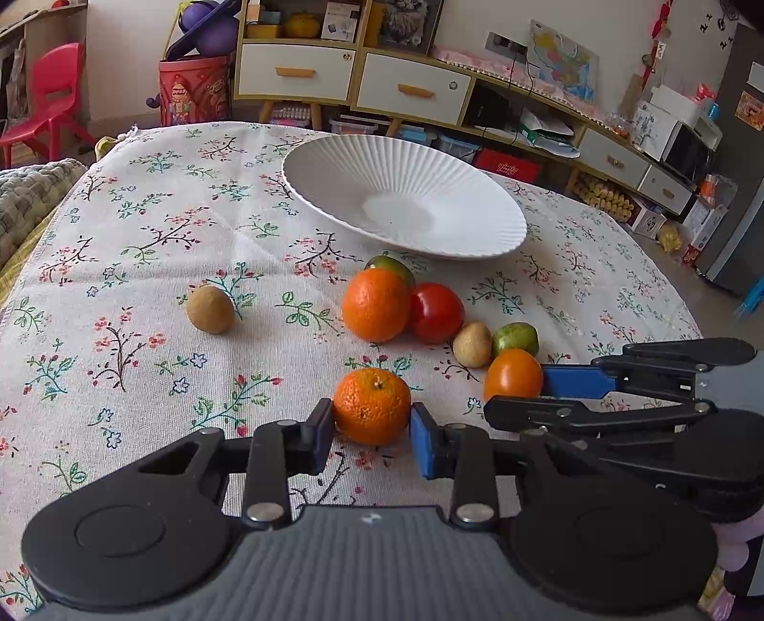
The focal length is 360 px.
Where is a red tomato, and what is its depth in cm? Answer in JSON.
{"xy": [436, 317], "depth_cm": 20.4}
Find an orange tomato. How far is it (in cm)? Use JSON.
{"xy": [515, 374], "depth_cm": 17.6}
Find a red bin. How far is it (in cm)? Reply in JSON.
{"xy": [195, 82], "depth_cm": 84.8}
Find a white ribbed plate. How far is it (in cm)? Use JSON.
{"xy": [404, 195], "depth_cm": 33.0}
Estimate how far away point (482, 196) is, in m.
0.320
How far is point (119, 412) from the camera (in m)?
0.143
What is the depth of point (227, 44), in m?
0.797
